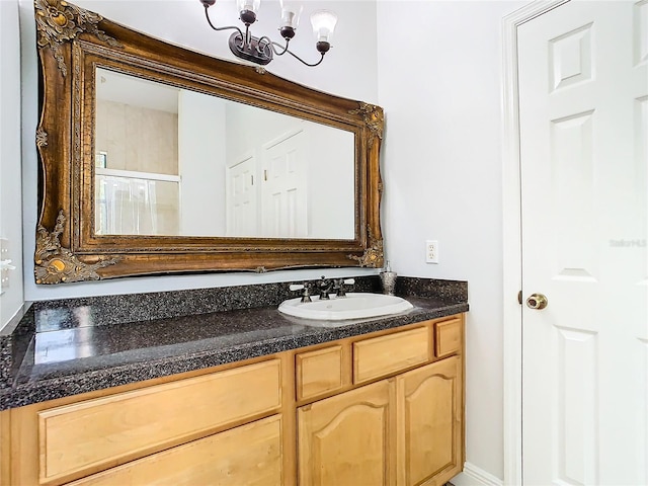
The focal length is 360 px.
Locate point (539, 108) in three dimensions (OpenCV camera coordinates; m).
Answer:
(0.84, -0.52, 1.39)

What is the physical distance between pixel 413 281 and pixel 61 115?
1.60m

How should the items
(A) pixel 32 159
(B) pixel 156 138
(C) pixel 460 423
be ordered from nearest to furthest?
(A) pixel 32 159 → (B) pixel 156 138 → (C) pixel 460 423

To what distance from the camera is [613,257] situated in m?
1.21

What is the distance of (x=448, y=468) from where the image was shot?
5.08ft

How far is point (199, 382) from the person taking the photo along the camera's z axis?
88cm

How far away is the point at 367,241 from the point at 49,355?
4.70 feet

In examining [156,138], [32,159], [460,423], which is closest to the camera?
[32,159]

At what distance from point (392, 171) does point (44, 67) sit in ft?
5.05

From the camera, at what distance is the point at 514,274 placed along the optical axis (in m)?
1.46

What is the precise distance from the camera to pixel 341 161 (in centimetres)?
190

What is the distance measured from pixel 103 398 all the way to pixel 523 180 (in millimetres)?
1554

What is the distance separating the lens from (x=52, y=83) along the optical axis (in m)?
1.12

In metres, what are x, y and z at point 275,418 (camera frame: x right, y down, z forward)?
(-0.14, 0.50, 1.02)

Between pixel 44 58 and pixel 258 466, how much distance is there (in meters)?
1.38

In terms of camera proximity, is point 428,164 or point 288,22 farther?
point 428,164

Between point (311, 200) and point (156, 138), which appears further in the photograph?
point (311, 200)

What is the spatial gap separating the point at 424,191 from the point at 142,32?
4.49ft

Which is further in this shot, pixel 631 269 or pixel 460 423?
pixel 460 423

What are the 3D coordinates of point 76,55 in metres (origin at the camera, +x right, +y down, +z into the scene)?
(-0.80, -0.61, 1.16)

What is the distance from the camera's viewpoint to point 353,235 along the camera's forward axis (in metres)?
1.91

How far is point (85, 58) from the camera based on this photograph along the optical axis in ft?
3.88

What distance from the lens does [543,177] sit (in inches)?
54.2
